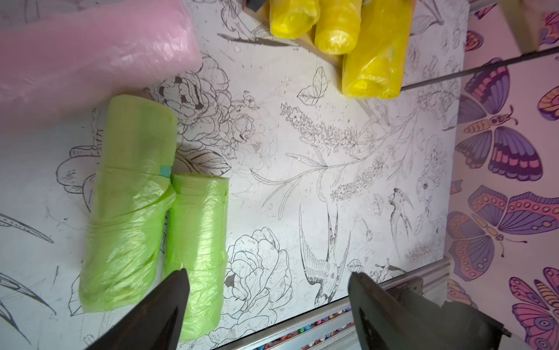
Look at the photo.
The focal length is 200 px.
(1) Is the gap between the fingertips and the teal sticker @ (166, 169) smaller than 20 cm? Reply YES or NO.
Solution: YES.
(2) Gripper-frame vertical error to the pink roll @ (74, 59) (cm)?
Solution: Up: 9.2 cm.
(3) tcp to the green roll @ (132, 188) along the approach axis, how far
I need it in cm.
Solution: 5.6 cm.
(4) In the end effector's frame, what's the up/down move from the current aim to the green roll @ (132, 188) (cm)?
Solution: Up: 1.5 cm.
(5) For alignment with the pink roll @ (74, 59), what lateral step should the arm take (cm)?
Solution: Left: 12.4 cm.
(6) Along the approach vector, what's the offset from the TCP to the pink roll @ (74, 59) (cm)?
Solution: 7.9 cm.
